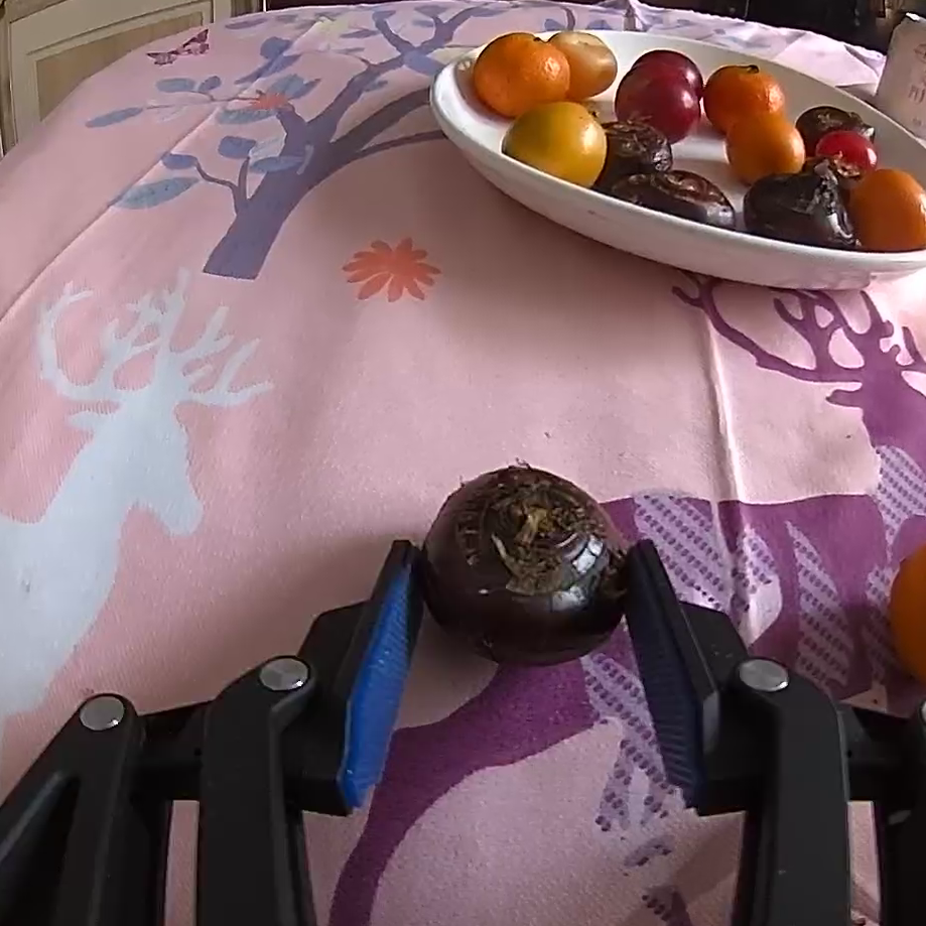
First claim: the dark brown fruit at (521, 553) is closer to the camera than the orange fruit at (521, 72). Second claim: the orange fruit at (521, 72) is closer to the camera than the dark brown fruit at (521, 553). Which should be accepted, the second claim or the first claim?
the first claim
To touch the dark brown fruit at (521, 553), would the camera have to travel farther than the orange fruit at (521, 72) is from it?
no
If you stood in front of the camera looking at it, would the white plate at (683, 244) be on your right?
no
